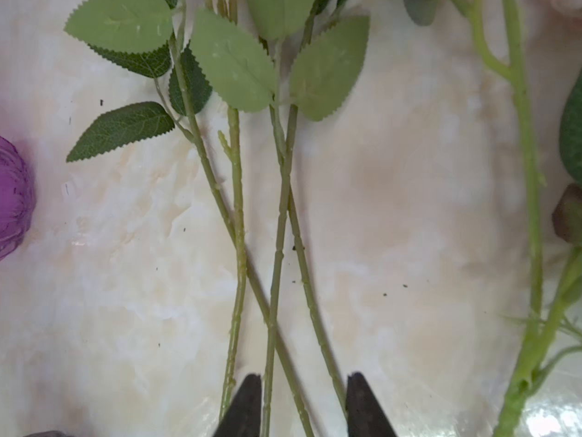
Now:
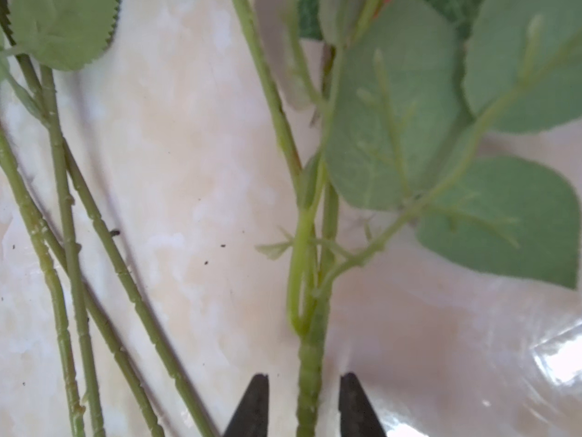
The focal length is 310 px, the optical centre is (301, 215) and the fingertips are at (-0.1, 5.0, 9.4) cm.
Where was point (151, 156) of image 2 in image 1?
[354, 199]
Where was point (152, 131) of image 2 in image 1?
[362, 181]
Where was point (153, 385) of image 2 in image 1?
[304, 377]
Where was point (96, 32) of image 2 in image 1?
[336, 94]
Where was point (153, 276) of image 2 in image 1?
[328, 291]
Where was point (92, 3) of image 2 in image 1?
[342, 74]
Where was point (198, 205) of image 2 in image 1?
[389, 249]
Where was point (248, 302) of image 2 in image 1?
[417, 335]
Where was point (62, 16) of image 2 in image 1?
[322, 80]
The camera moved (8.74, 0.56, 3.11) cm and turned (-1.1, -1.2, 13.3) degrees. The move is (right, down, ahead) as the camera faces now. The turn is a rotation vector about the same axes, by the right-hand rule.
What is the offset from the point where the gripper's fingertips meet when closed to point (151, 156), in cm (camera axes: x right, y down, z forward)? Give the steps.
In image 1: (354, 199)
Lens distortion: small
With the camera's turn undone = (354, 199) rotated by (1.1, 1.2, -13.3) degrees = (355, 180)
Shift in x = 355 - 151 = 204 px
Pixels from centre = 355 - 301 = 54 px
Depth = (focal length * move right - pixels from centre * move ahead) / shift = (310 * 8.74 - 54 * 3.11) / 204 = (2709.4 - 167.94) / 204 = 2541.46 / 204 = 12.5 cm
Right of the camera ≈ -6.1 cm
Down from the camera ≈ -2.2 cm
From the fingertips = (right, down, depth) - fingertips = (-6.1, -2.2, 12.5) - (-0.1, 5.0, 9.4) = (-6.0, -7.2, 3.1) cm
If I closed now, would that point be between the fingertips? no
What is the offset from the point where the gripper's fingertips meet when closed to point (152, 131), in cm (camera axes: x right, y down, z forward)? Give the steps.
In image 1: (362, 181)
Lens distortion: small
With the camera's turn undone = (362, 181) rotated by (1.1, 1.2, -13.3) degrees = (359, 161)
Shift in x = 359 - 152 = 207 px
Pixels from centre = 359 - 301 = 58 px
Depth = (focal length * move right - pixels from centre * move ahead) / shift = (310 * 8.74 - 58 * 3.11) / 207 = (2709.4 - 180.38) / 207 = 2529.02 / 207 = 12.2 cm
Right of the camera ≈ -5.9 cm
Down from the camera ≈ -3.1 cm
From the fingertips = (right, down, depth) - fingertips = (-5.9, -3.1, 12.2) - (-0.1, 5.0, 9.4) = (-5.8, -8.1, 2.8) cm
If I closed now, would that point be between the fingertips? no
